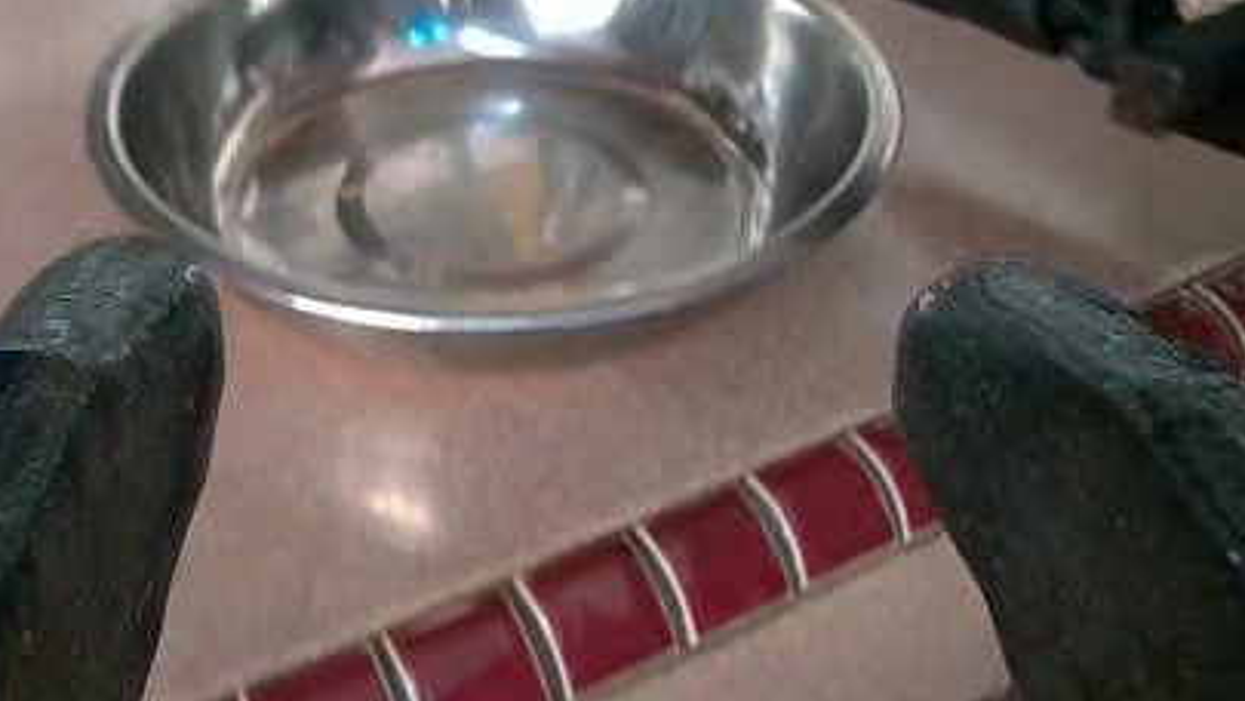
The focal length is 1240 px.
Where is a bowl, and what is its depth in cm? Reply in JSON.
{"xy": [425, 127], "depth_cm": 26.0}
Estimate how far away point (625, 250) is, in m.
0.23
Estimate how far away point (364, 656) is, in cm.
15.8
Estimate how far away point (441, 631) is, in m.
0.16
